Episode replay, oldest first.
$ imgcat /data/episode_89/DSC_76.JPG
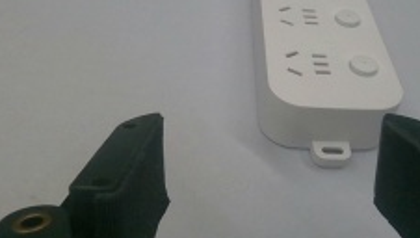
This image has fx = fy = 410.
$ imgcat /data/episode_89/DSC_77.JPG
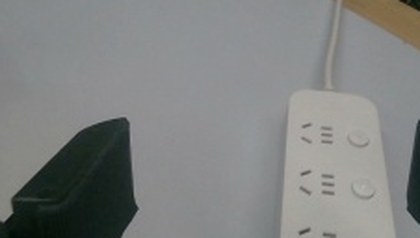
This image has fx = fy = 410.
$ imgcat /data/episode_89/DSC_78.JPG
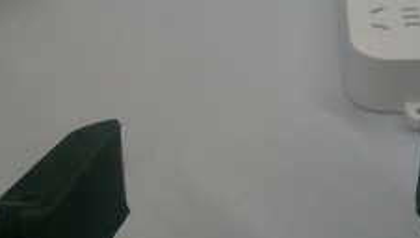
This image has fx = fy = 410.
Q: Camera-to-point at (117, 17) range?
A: It's roughly 28.4 cm from the lens.
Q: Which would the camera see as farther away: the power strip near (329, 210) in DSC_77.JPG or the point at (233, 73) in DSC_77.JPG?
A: The point at (233, 73) in DSC_77.JPG, it's more distant.
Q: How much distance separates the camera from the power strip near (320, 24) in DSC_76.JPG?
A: Maybe 22.6 cm.
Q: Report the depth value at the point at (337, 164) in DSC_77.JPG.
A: About 26.4 cm.
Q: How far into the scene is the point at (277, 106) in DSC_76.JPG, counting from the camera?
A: Maybe 19.1 cm.
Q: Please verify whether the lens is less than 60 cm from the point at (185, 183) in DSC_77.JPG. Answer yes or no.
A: yes
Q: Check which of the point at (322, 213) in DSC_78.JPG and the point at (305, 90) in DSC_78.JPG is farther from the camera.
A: The more distant is the point at (305, 90) in DSC_78.JPG.
